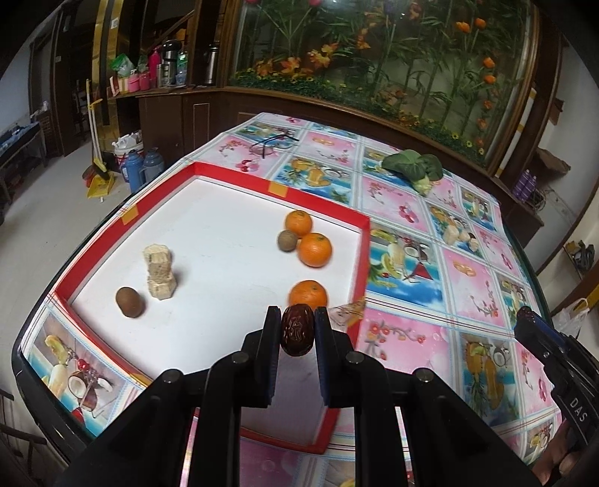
estimated 3D distance, the red-rimmed white tray at column 359, row 262 to the brown round fruit at column 287, row 241 - 8 cm
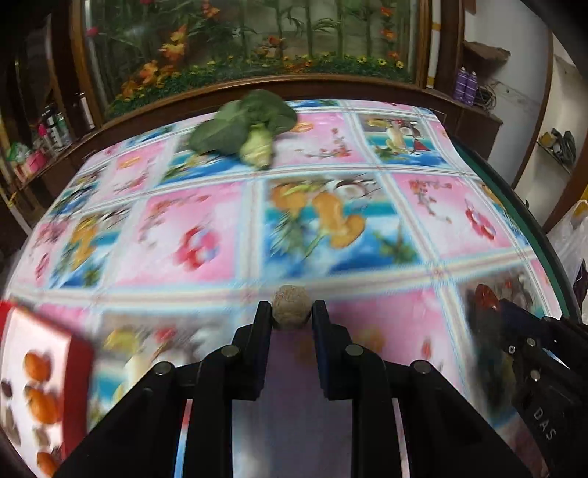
estimated 3D distance, the spot at pixel column 401, row 245 to the tablecloth at column 206, row 235 - 16 cm
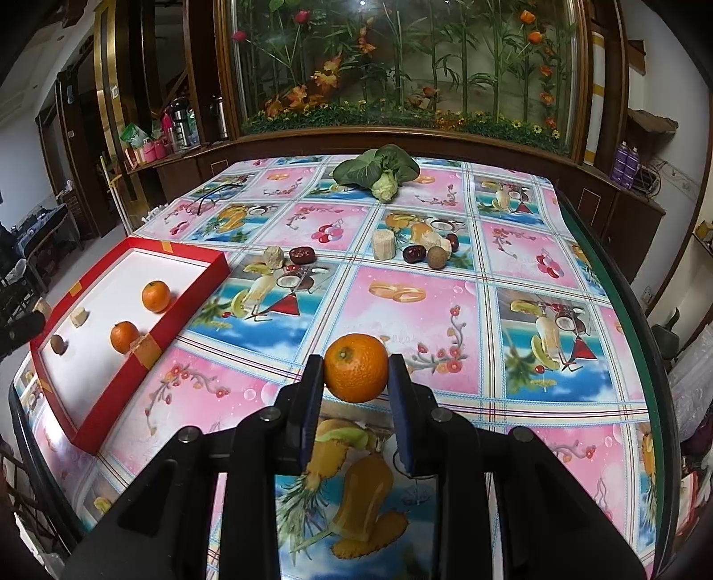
estimated 3D distance, the table at column 557, row 357 to the spot at pixel column 308, row 278 - 25 cm
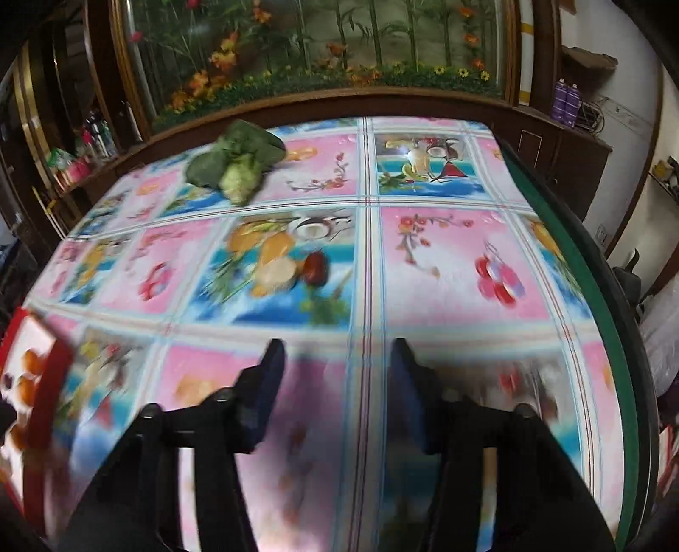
estimated 3D distance, the green leafy vegetable at column 238, row 166 to the spot at pixel column 220, row 97 - 102 cm
